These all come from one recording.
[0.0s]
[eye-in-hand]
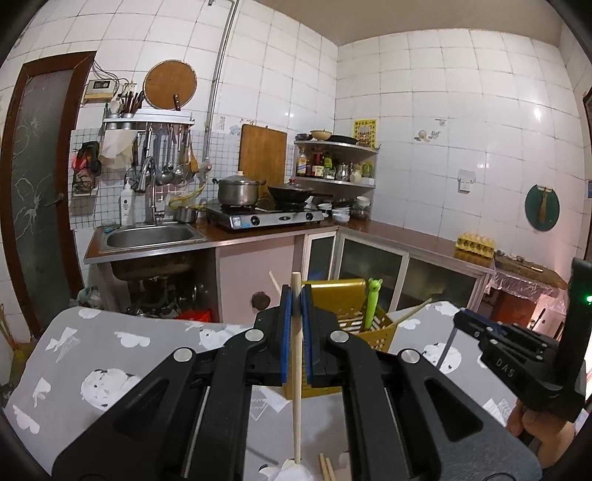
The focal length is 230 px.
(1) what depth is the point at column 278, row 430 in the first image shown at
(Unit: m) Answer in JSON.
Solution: {"result_m": 0.22}
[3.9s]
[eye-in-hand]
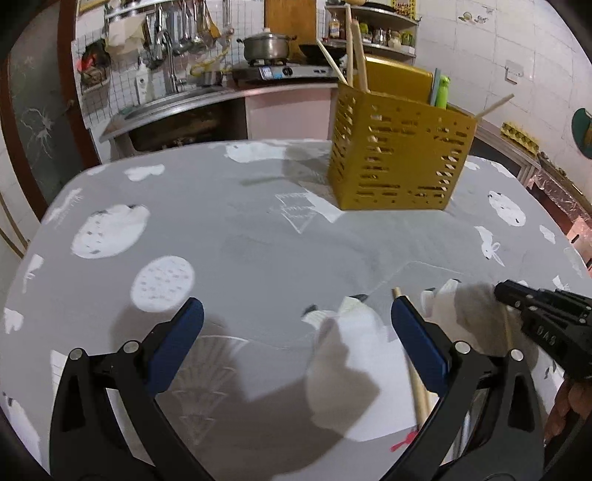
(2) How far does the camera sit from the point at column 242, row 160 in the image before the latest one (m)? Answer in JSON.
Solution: {"result_m": 1.59}
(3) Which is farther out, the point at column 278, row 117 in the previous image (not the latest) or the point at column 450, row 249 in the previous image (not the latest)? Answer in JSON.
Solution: {"result": "point at column 278, row 117 in the previous image (not the latest)"}
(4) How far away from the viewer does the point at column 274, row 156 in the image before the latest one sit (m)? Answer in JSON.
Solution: {"result_m": 1.78}
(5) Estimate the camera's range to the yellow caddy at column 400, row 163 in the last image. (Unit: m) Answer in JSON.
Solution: {"result_m": 0.21}
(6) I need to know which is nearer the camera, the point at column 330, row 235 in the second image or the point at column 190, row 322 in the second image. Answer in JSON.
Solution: {"result": "point at column 190, row 322 in the second image"}
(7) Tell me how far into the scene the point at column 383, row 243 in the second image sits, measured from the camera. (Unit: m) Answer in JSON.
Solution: {"result_m": 0.21}
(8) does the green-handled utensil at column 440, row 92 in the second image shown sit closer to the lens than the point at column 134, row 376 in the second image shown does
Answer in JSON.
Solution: {"result": false}
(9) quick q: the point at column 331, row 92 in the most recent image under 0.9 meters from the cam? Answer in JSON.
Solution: {"result": false}
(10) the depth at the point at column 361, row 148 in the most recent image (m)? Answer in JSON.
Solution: {"result_m": 0.20}
